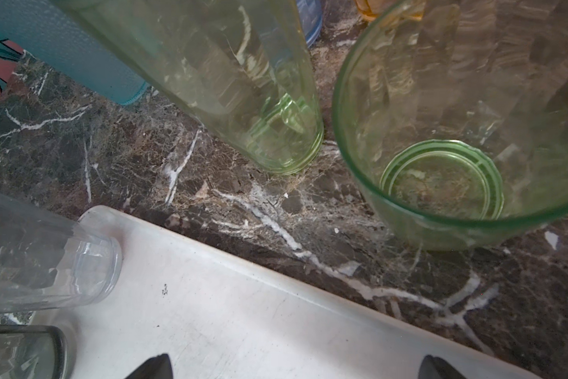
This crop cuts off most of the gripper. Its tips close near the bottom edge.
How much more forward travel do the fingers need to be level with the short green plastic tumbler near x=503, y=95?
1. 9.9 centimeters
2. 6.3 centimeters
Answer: 2
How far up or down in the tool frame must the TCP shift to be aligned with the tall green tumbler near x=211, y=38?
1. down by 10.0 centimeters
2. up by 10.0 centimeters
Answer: 2
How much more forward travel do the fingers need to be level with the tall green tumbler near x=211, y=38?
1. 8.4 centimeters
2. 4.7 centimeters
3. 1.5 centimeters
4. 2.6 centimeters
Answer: 2
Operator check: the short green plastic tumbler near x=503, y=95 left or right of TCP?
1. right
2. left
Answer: 1
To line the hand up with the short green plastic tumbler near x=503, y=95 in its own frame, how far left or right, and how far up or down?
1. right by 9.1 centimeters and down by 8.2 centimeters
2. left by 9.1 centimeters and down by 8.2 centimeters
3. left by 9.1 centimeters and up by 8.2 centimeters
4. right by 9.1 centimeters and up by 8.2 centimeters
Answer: 4
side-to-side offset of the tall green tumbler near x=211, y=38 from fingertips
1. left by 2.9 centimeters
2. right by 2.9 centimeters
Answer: 1
